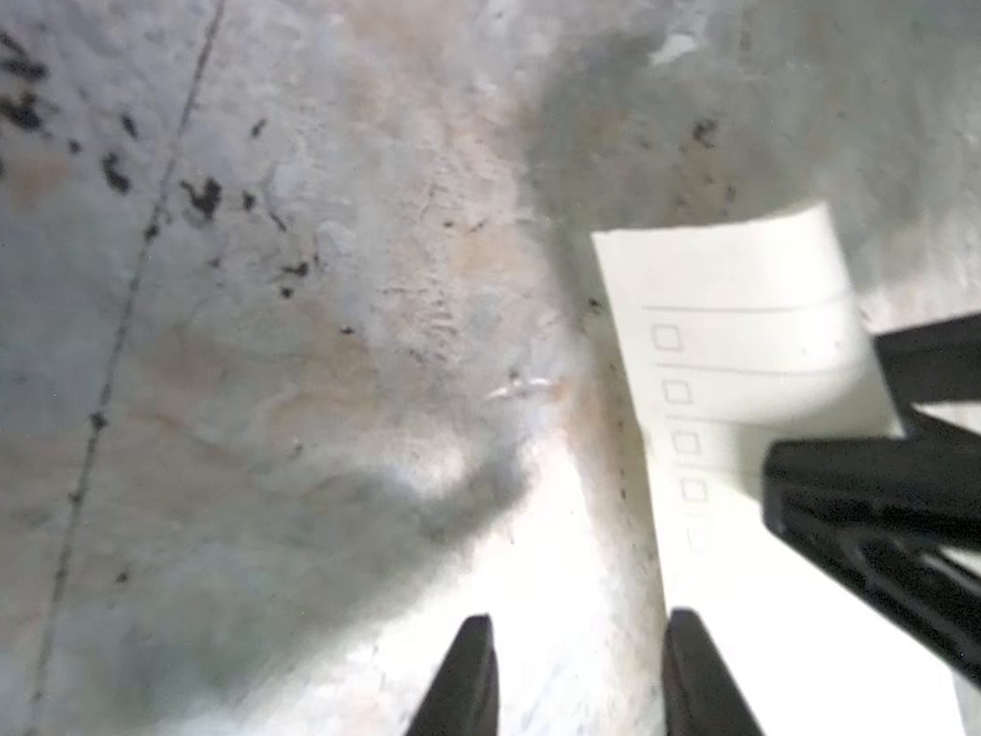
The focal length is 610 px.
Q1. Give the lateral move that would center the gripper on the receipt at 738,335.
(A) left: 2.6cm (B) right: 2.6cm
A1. (B) right: 2.6cm

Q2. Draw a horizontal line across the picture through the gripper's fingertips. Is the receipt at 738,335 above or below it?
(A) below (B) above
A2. (B) above

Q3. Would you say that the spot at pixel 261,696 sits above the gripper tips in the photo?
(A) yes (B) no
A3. (B) no

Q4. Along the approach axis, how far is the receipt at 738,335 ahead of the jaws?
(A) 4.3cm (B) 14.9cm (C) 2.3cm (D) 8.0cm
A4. (C) 2.3cm

